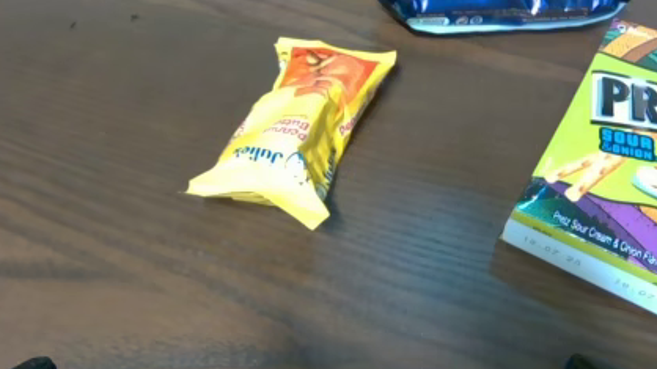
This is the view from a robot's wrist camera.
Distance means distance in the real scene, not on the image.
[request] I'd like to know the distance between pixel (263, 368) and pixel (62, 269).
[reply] 9.9 centimetres
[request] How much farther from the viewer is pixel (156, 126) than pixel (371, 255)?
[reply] 4.2 centimetres
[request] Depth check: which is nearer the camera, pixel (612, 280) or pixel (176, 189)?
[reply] pixel (612, 280)
